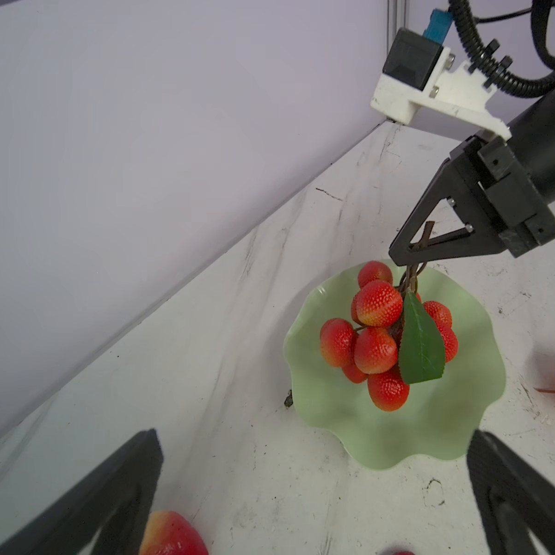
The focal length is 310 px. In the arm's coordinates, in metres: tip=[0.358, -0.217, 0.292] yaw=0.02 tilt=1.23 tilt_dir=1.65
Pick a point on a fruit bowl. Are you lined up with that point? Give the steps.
Fruit bowl: at (431, 428)
Going straight down, the gripper lands at: (367, 543)
Gap right in the image ≈ 0.075 m
Gap up in the image ≈ 0.078 m
Image right, in the arm's axes = (cos(yaw), sin(yaw)) = (cos(0.02), sin(0.02)) = (1.000, 0.020)
Image up, in the arm's axes = (-sin(yaw), cos(yaw)) = (-0.020, 1.000)
Move = gap right * image right + gap up * image up = 0.075 * (1.000, 0.020) + 0.078 * (-0.020, 1.000) = (0.073, 0.080) m
Target = tip + move = (0.358, -0.217) + (0.073, 0.080) = (0.431, -0.137) m
Distance to move = sqrt(0.073^2 + 0.080^2) = 0.108 m
Lined up (within 0.02 m)? 0.108 >= 0.02, so no
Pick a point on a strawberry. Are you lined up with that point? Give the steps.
Strawberry: at (338, 336)
Going straight down, the gripper lands at: (367, 543)
Gap right in the image ≈ -0.002 m
Gap up in the image ≈ 0.126 m
Image right, in the arm's axes = (cos(yaw), sin(yaw)) = (cos(0.02), sin(0.02)) = (1.000, 0.020)
Image up, in the arm's axes = (-sin(yaw), cos(yaw)) = (-0.020, 1.000)
Move = gap right * image right + gap up * image up = -0.002 * (1.000, 0.020) + 0.126 * (-0.020, 1.000) = (-0.005, 0.126) m
Target = tip + move = (0.358, -0.217) + (-0.005, 0.126) = (0.353, -0.091) m
Distance to move = sqrt((-0.005)^2 + 0.126^2) = 0.126 m
Lined up (within 0.02 m)? 0.126 >= 0.02, so no
